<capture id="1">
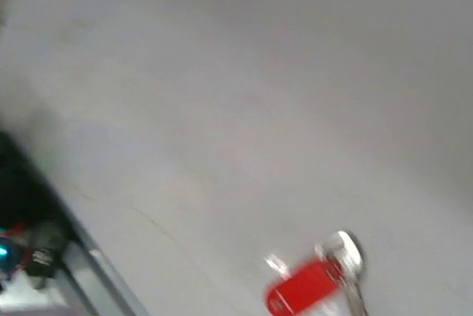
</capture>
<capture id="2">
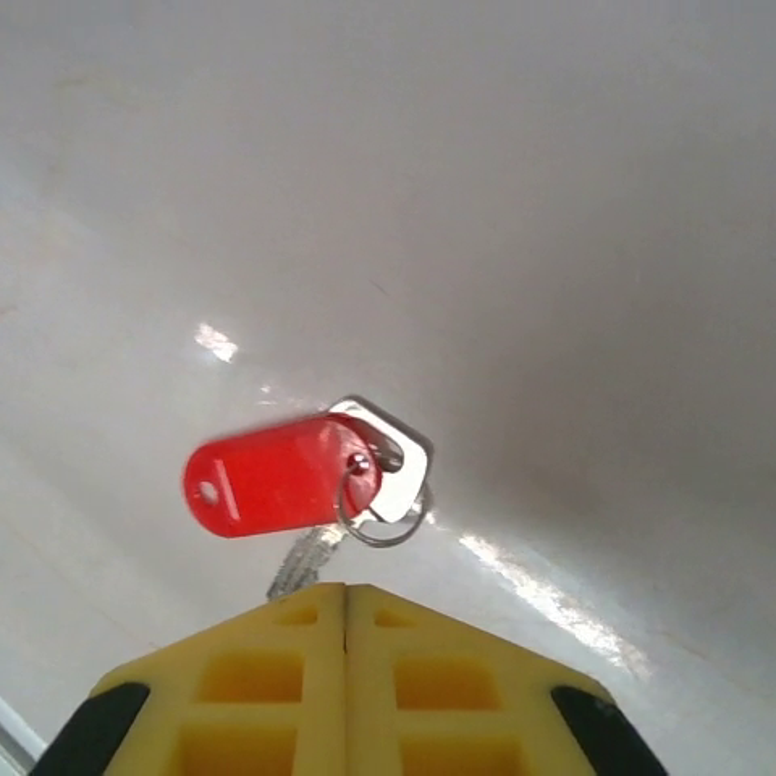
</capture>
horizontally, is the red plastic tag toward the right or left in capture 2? left
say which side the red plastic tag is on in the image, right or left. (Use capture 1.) right
